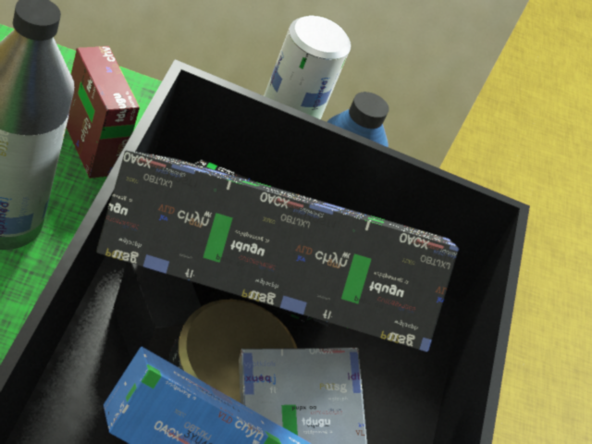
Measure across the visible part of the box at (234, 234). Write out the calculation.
True span: about 20.8 cm
Edges: (111, 198), (443, 296)
Span in the image = sqrt((443 - 111)^2 + (296 - 198)^2) = 346 px
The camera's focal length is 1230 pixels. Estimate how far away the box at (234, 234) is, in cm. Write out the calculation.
Distance = focal length * true span / span in the image = 1230 * 20.8 / 346 = 73.9 cm
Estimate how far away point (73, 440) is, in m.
0.835
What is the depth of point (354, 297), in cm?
73.3
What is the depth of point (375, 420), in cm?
92.5
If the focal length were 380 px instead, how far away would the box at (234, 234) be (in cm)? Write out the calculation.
Distance = focal length * true span / span in the image = 380 * 20.8 / 346 = 22.8 cm
